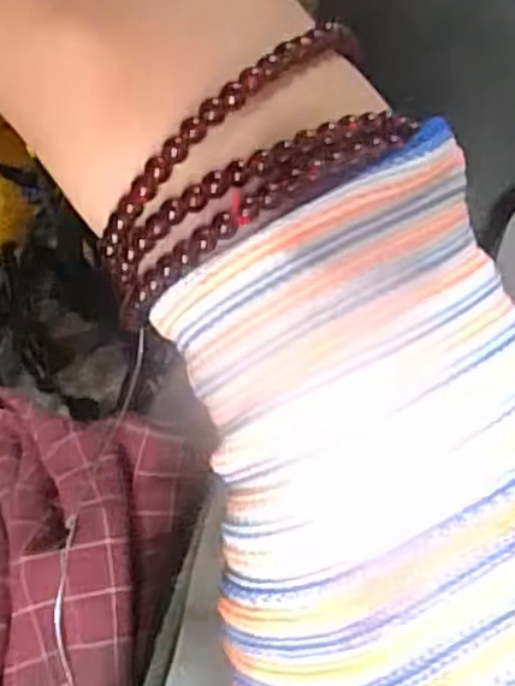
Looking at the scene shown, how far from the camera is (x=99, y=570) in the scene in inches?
10.72

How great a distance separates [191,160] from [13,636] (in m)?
0.20

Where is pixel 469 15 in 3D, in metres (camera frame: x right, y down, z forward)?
(0.057, -0.088, 0.227)

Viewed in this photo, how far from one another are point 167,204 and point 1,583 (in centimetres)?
20.3

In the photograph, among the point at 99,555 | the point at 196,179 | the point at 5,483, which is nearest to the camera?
the point at 196,179

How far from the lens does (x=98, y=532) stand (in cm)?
27.6

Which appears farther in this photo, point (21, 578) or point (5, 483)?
point (5, 483)

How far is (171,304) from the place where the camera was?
0.13 metres

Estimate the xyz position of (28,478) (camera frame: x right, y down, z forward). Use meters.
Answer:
(-0.084, 0.050, 0.312)

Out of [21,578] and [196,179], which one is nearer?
[196,179]

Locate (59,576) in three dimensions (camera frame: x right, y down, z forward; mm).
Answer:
(-64, 75, 272)

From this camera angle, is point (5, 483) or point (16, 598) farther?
point (5, 483)

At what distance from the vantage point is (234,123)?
12.5 centimetres

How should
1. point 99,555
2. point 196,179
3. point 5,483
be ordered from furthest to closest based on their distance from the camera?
point 5,483 > point 99,555 > point 196,179

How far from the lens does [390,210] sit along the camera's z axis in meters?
0.13

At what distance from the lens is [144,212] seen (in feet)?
0.42

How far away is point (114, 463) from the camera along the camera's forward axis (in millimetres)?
297

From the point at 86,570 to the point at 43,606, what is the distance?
0.062ft

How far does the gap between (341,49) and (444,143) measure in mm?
23

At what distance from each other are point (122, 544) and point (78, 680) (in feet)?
0.15

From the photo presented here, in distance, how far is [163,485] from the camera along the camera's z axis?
31.2 cm

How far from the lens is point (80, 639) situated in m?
0.27
